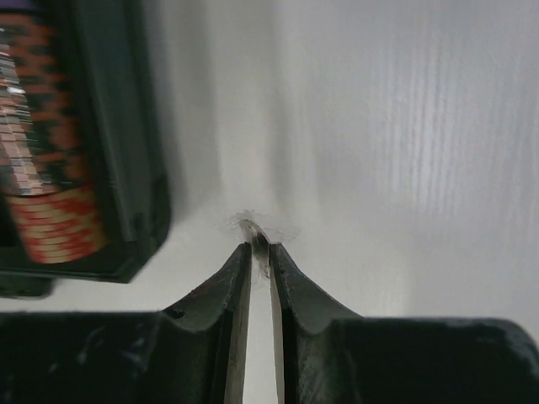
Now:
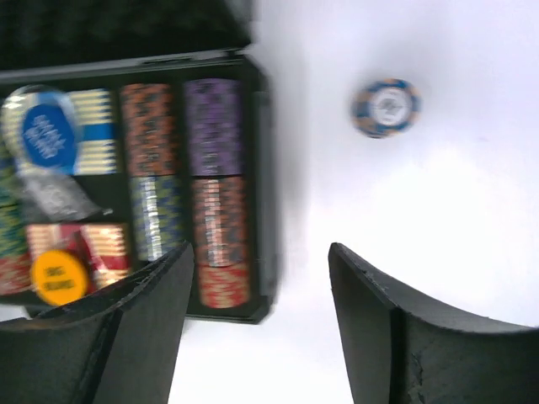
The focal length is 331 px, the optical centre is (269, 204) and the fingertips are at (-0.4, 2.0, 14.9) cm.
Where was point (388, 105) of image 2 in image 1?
out of view
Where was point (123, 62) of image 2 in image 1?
out of view
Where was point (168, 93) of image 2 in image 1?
out of view
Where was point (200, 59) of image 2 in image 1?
out of view
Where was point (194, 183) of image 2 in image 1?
out of view
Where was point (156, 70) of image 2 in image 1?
out of view
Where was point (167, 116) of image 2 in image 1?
out of view
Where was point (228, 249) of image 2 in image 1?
[37, 165]
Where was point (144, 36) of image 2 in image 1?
out of view
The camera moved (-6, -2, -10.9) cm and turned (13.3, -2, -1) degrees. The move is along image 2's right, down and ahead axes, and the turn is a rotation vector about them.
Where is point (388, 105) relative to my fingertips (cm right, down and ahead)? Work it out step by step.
Match in image 1: out of view, so can't triangulate
Depth by eye ≈ 24.2 cm
Right of the camera = (x - centre x) × depth / focal length = (388 - 269) × 24.2 / 331 = 8.7 cm
Down from the camera = (y - centre y) × depth / focal length = (105 - 204) × 24.2 / 331 = -7.2 cm
From the fingertips = (right, down, depth) - fingertips = (8.7, -7.2, 24.2) - (-0.4, 2.0, 14.9) = (9.1, -9.2, 9.3) cm
Would the fingertips close on that exact spot? no
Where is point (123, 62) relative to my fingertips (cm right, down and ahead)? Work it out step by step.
Match in image 1: out of view, so can't triangulate
Depth by eye ≈ 24.8 cm
Right of the camera ≈ -11.1 cm
Down from the camera ≈ -10.8 cm
From the fingertips = (right, down, depth) - fingertips = (-11.1, -10.8, 24.8) - (-0.4, 2.0, 14.9) = (-10.7, -12.8, 9.9) cm
Would the fingertips close on that exact spot? no
